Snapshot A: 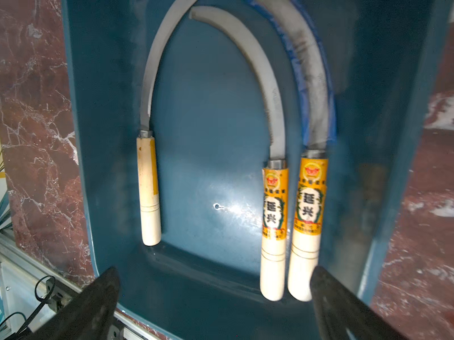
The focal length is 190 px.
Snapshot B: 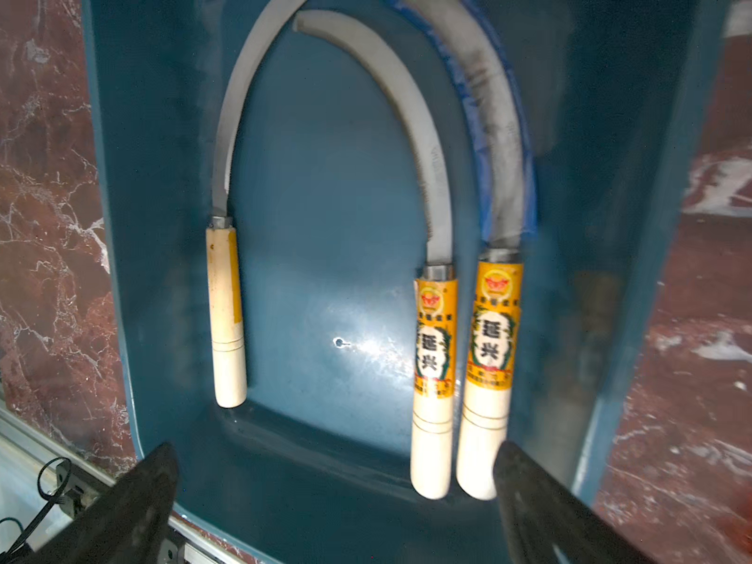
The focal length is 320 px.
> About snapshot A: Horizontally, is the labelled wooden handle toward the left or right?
Left
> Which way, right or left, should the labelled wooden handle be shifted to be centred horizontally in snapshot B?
Right
